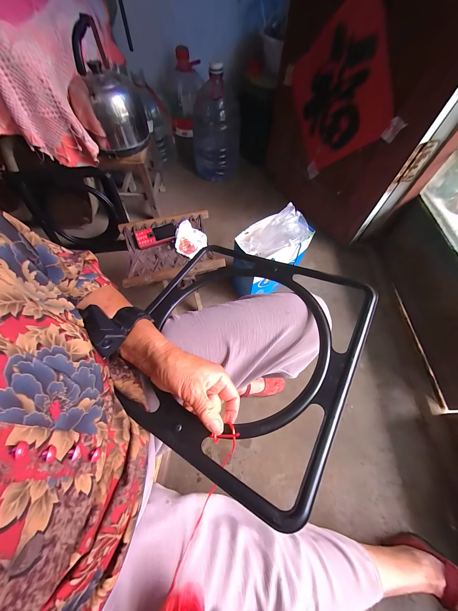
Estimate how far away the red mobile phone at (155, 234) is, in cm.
68.0
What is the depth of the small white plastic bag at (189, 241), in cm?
67.9
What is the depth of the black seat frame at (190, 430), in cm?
34.3
